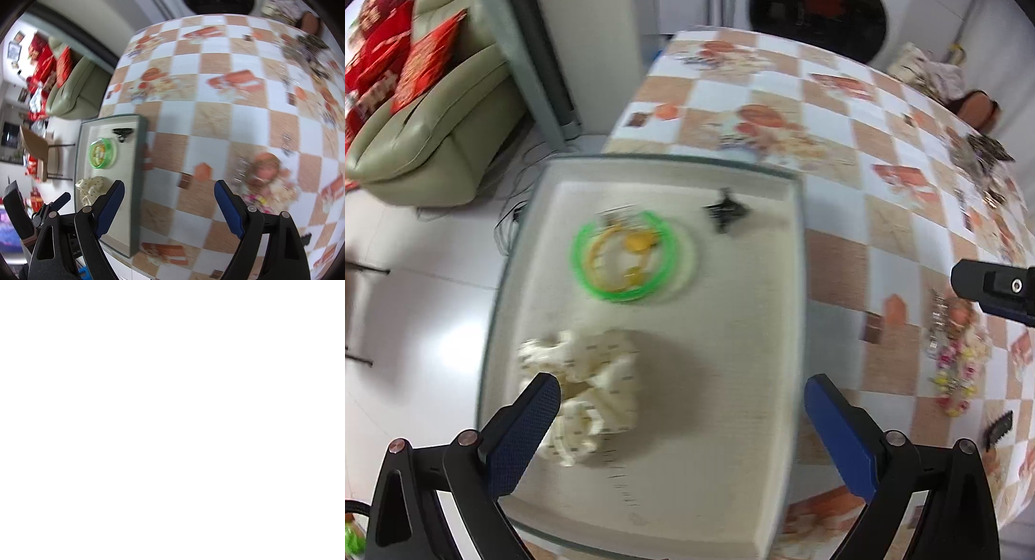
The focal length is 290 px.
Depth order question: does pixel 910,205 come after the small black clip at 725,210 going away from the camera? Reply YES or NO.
YES
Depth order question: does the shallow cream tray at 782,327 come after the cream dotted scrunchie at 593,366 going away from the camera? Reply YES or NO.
YES
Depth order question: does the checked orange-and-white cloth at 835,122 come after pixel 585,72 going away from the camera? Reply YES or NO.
NO
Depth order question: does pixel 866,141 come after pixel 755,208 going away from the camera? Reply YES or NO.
YES
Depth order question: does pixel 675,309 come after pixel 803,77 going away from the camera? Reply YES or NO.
NO
